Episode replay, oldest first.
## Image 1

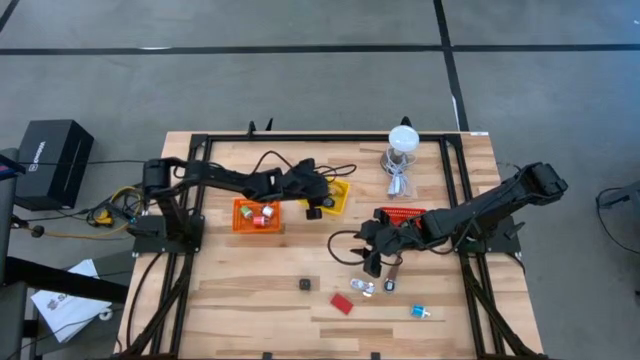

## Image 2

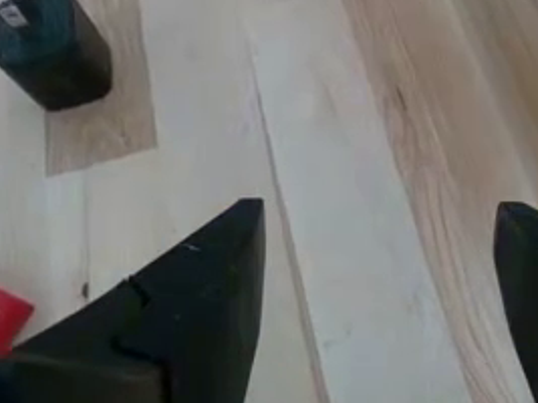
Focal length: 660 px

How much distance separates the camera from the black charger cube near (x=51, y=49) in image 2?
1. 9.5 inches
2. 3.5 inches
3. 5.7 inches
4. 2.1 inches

1

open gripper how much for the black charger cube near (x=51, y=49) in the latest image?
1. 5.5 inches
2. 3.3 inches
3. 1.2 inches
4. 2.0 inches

4

